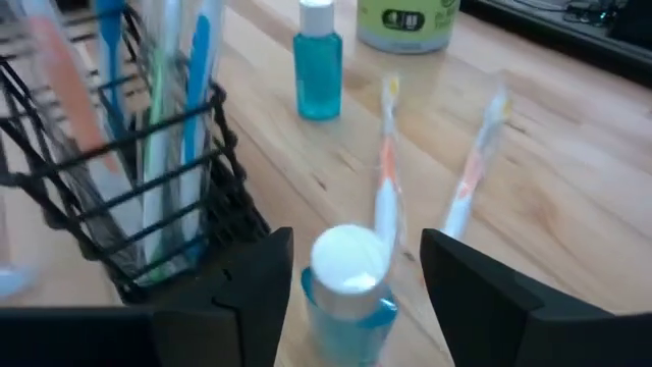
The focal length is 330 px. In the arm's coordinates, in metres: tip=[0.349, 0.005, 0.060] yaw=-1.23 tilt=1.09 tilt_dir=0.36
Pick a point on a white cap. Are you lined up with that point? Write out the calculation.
White cap: pixel (347, 280)
Spot straight below the gripper: (357, 240)
Error right in the image ≈ -0.003 m
Error up in the image ≈ -0.015 m
Image right, in the arm's axes = (cos(yaw), sin(yaw)) = (cos(-1.23), sin(-1.23)) = (0.334, -0.942)
Image up, in the arm's axes = (-sin(yaw), cos(yaw)) = (0.942, 0.334)
Move = error right · image right + error up · image up = -0.003 · (0.334, -0.942) + (-0.015) · (0.942, 0.334) = (-0.015, -0.002) m
Goal = tip + move = (0.349, 0.005) + (-0.015, -0.002) = (0.334, 0.003) m
Distance to move = √((-0.015)² + (-0.002)²) = 0.015 m
Lined up (within 0.02 m)? 0.015 < 0.02, so yes
